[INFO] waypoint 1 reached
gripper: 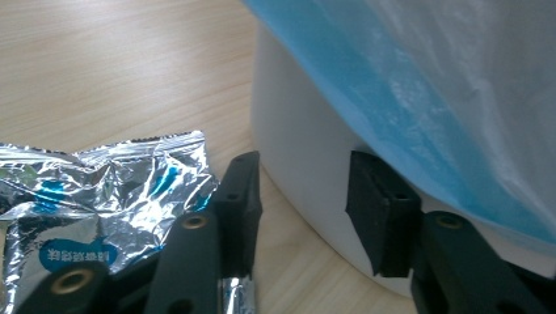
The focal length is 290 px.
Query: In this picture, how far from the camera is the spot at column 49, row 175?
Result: 14.2cm
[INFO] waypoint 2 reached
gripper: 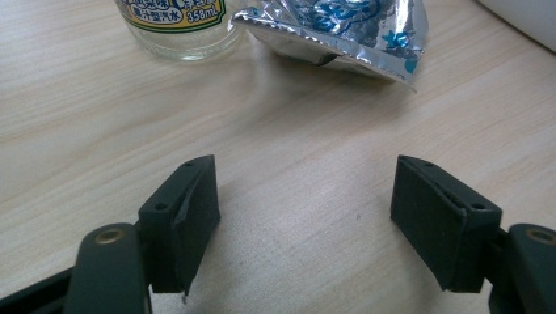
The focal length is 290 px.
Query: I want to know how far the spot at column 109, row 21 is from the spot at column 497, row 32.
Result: 22.7cm
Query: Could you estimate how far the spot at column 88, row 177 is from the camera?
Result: 11.4cm
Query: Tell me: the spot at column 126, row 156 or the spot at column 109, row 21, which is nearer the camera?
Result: The spot at column 126, row 156
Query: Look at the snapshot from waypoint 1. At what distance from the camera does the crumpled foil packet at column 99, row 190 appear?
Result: 15.2cm
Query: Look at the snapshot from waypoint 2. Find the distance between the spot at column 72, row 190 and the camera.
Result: 11.1cm
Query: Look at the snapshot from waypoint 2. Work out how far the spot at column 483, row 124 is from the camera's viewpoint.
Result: 13.1cm
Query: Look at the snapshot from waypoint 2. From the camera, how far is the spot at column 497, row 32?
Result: 16.6cm
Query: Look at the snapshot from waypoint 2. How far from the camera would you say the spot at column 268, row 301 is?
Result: 9.3cm
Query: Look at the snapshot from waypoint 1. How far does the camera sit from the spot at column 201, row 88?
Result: 23.4cm
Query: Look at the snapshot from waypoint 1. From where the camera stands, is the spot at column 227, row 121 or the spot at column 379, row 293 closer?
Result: The spot at column 379, row 293
